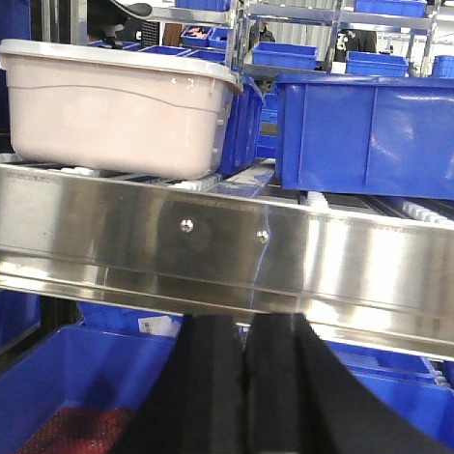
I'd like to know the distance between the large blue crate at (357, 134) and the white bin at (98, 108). approx. 14.2 in
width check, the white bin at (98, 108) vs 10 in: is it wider no
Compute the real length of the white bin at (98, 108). approx. 11.1 in
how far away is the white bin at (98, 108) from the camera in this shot approx. 24.1 in
